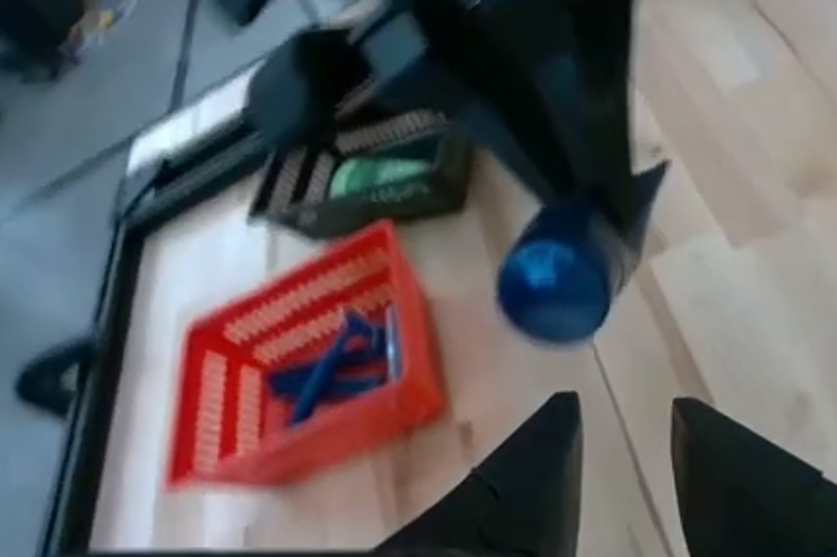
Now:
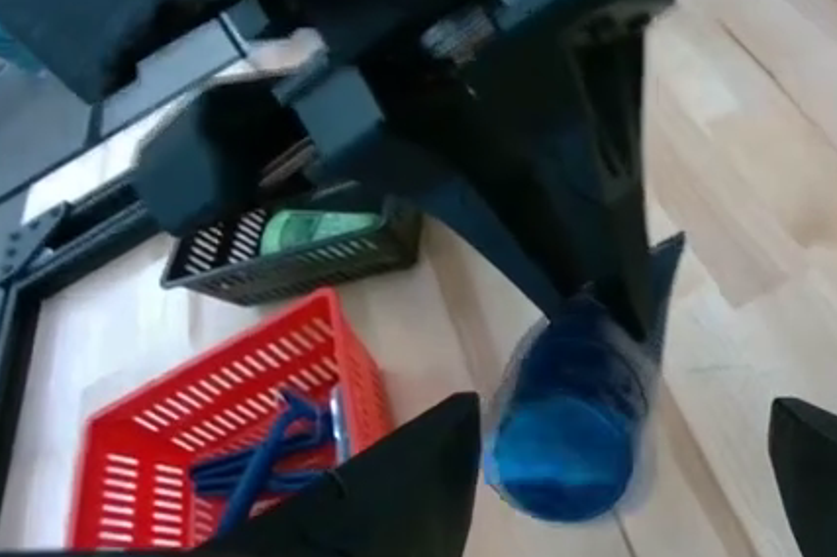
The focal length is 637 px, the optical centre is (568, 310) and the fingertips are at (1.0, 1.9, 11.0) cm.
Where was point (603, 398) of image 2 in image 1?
[584, 250]
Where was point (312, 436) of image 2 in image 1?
[368, 350]
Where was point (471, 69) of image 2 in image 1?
[494, 13]
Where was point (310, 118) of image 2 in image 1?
[374, 53]
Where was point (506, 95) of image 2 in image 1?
[517, 32]
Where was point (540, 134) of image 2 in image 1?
[542, 67]
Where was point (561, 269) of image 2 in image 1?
[559, 175]
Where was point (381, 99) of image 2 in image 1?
[428, 34]
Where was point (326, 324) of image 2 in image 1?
[384, 253]
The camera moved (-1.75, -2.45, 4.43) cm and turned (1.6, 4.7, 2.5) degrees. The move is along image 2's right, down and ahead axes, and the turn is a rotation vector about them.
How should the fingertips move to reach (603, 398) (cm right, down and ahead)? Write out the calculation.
Match in image 1: (584, 250)
Lens distortion: small
Corrected for the turn = (584, 250) rotated by (-1.6, -4.7, -2.5) degrees = (529, 268)
Shift in y = 268 − 398 = -130 px
Pixels from centre = 268 − 310 = -42 px
Depth = (focal length × move down − pixels from centre × move ahead) ÷ shift = (637 × (-2.45) − (-42) × 4.43) ÷ (-130) = (-1560.65 − (-186.06)) ÷ (-130) = -1374.59 ÷ (-130) = 10.6 cm
Right of the camera = (x − centre x) × depth ÷ focal length = (603 − 568) × 10.6 ÷ 637 = 0.6 cm
Down from the camera = (y − centre y) × depth ÷ focal length = (398 − 310) × 10.6 ÷ 637 = 1.5 cm
Offset = (right, down, depth) − fingertips = (0.6, 1.5, 10.6) − (1.0, 1.9, 11.0) = (-0.4, -0.4, -0.4) cm
Would the fingertips close on that exact spot? yes
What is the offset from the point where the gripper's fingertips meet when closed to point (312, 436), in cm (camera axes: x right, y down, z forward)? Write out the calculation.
Match in image 1: (368, 350)
Lens distortion: small
Corrected for the turn = (368, 350) rotated by (-1.6, -4.7, -2.5) degrees = (311, 380)
Shift in y = 380 − 436 = -56 px
Pixels from centre = 380 − 310 = 70 px
Depth = (focal length × move down − pixels from centre × move ahead) ÷ shift = (637 × (-2.45) − 70 × 4.43) ÷ (-56) = (-1560.65 − 310.1) ÷ (-56) = -1870.75 ÷ (-56) = 33.4 cm
Right of the camera = (x − centre x) × depth ÷ focal length = (312 − 568) × 33.4 ÷ 637 = -13.4 cm
Down from the camera = (y − centre y) × depth ÷ focal length = (436 − 310) × 33.4 ÷ 637 = 6.6 cm
Offset = (right, down, depth) − fingertips = (-13.4, 6.6, 33.4) − (1.0, 1.9, 11.0) = (-14.4, 4.7, 22.4) cm
Would the fingertips close on that exact spot? no
